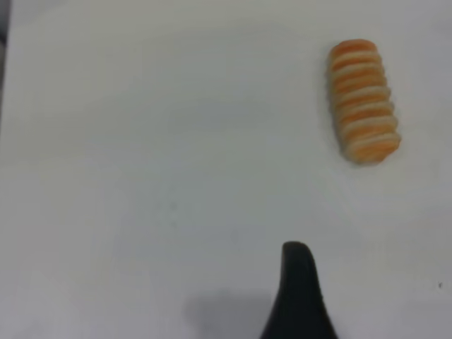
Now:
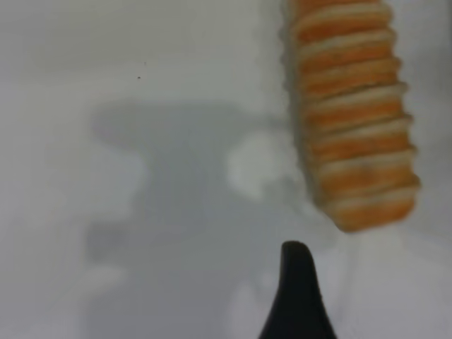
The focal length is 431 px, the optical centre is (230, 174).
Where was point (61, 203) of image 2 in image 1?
[207, 152]
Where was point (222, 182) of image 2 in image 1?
[291, 145]
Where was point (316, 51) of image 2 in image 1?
[339, 73]
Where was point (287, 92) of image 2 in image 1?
[327, 101]
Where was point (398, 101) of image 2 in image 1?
[384, 94]
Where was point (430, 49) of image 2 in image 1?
[410, 79]
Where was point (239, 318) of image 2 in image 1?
[299, 220]
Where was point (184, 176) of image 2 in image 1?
[270, 142]
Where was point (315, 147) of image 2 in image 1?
[340, 118]
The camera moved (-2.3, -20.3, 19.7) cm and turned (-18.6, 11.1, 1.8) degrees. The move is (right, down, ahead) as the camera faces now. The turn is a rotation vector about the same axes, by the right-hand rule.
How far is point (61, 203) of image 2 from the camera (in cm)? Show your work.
Match in image 1: (207, 152)
Lens distortion: small
With the camera's turn undone = (207, 152) rotated by (18.6, -11.1, -1.8) degrees = (112, 3)
Shift in y = 3 - 203 = -200 px
Pixels from centre = 3 - 174 = -171 px
Depth = (focal length · move down - pixels from centre · move ahead) / shift = (431 · (-20.3) - (-171) · 19.7) / (-200) = (-8749.3 - (-3368.7)) / (-200) = -5380.6 / (-200) = 26.9 cm
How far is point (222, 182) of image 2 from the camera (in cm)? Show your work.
Match in image 1: (291, 145)
Lens distortion: small
With the camera's turn undone = (291, 145) rotated by (18.6, -11.1, -1.8) degrees = (204, -4)
Shift in y = -4 - 182 = -186 px
Pixels from centre = -4 - 174 = -178 px
Depth = (focal length · move down - pixels from centre · move ahead) / shift = (431 · (-20.3) - (-178) · 19.7) / (-186) = (-8749.3 - (-3506.6)) / (-186) = -5242.7 / (-186) = 28.2 cm
